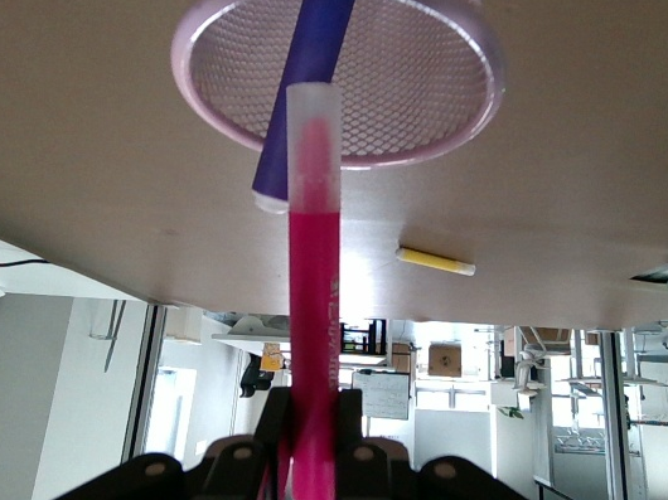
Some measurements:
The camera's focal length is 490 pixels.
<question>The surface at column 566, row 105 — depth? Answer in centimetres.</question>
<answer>The camera is 28.7 centimetres from the surface at column 566, row 105.</answer>
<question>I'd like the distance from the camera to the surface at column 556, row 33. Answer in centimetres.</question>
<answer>Depth: 23.1 centimetres.</answer>
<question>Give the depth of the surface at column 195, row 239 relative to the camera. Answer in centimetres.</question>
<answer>It's about 65.9 centimetres away.</answer>
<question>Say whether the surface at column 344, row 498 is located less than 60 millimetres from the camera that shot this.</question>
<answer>nope</answer>
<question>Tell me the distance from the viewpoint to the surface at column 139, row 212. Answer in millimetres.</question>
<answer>About 562 millimetres from the camera.</answer>
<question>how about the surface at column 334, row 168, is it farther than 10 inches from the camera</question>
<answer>nope</answer>
